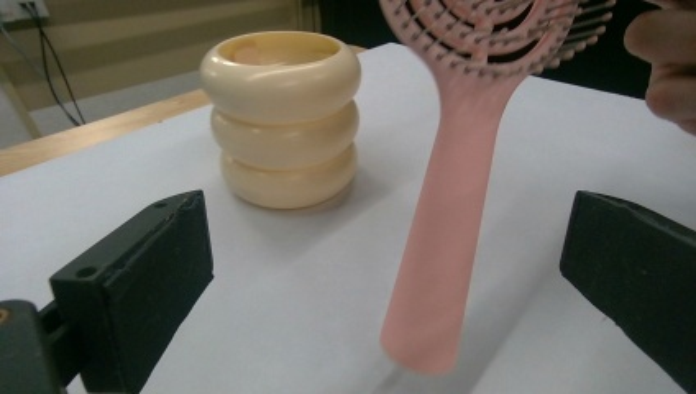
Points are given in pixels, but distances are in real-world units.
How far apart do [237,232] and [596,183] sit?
0.283 m

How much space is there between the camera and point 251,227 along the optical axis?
24.2 cm

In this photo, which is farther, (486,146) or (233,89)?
(233,89)

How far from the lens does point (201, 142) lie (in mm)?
330

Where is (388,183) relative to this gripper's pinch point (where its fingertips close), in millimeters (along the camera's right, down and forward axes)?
(22, -13, 173)

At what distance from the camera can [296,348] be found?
0.174 m

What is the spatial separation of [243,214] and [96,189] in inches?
4.84

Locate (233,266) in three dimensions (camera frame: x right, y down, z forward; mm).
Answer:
(-69, 42, 214)

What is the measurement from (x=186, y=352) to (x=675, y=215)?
0.332m

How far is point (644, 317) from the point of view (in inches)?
2.85

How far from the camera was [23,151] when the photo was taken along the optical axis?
1.134 feet

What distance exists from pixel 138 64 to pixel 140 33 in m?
0.109

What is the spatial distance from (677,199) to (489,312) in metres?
0.202

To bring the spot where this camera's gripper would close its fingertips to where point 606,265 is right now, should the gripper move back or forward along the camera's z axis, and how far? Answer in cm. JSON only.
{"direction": "back", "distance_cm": 3.1}

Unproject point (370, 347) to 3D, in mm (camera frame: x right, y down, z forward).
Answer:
(11, 74, 175)

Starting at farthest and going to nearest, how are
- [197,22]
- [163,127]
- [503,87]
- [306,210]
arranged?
[197,22] → [163,127] → [306,210] → [503,87]

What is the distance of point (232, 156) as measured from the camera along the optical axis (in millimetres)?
238

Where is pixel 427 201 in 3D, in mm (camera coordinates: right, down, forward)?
(30, 1, 134)

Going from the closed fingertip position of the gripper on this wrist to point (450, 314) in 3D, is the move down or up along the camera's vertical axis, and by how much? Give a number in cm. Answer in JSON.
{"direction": "down", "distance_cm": 4.3}

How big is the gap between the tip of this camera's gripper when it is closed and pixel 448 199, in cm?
3.3

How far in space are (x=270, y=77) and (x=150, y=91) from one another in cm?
143.0

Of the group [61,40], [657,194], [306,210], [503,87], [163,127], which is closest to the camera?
[503,87]

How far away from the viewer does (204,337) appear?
0.178 m

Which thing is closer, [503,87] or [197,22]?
[503,87]

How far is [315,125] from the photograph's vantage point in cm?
21.9

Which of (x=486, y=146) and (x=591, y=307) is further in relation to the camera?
(x=591, y=307)

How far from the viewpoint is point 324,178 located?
0.242 meters
